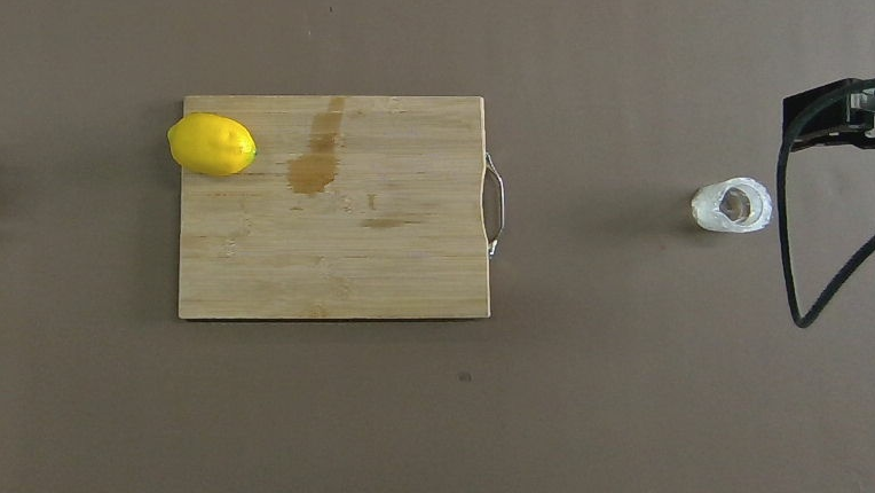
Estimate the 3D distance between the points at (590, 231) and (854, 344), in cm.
30.8
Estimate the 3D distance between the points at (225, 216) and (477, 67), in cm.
33.1
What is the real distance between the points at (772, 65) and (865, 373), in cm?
35.0
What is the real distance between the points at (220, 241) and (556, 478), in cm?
44.2
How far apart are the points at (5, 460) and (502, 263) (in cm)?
56.8
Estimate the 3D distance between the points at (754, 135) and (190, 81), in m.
0.642
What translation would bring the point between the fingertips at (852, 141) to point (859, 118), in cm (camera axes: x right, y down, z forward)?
-6.3, -1.2, -10.0
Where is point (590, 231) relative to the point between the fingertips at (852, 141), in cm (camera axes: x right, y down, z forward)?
-7.6, 9.5, 32.5
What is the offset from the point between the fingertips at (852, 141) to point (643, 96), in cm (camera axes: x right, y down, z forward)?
-1.0, -5.6, 34.2
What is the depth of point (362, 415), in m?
0.846
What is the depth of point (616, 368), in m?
0.853
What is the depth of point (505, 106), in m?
0.892
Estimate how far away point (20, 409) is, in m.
0.834
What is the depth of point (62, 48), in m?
0.894
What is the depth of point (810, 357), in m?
0.853
